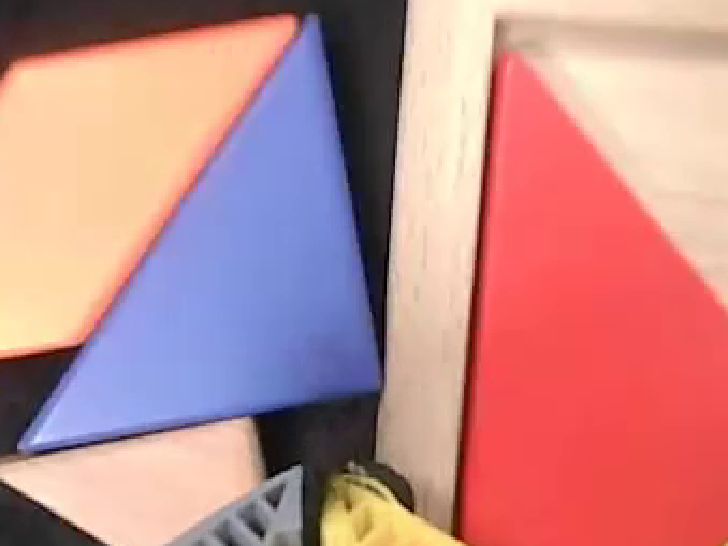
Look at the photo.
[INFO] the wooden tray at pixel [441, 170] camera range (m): 0.123
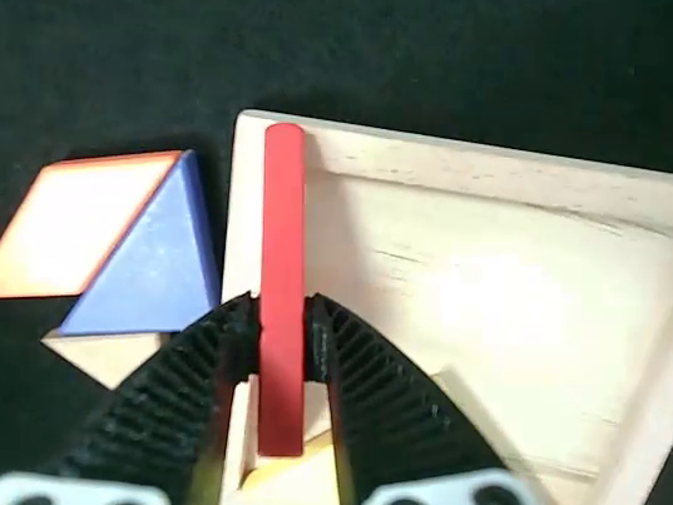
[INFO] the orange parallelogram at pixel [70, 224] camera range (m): 0.147
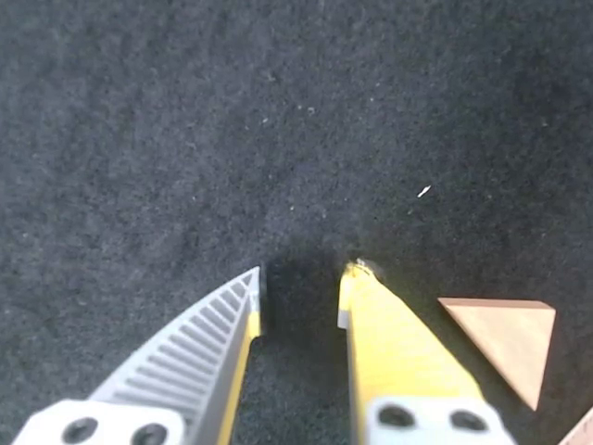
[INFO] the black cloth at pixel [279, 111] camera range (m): 0.116
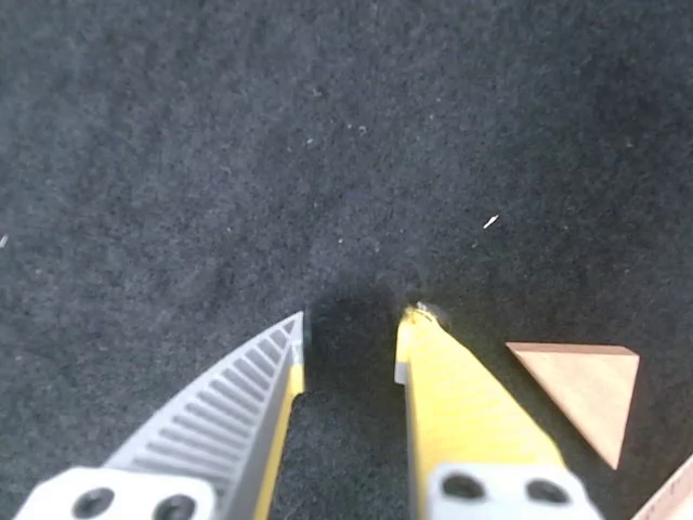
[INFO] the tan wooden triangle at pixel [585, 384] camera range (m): 0.131
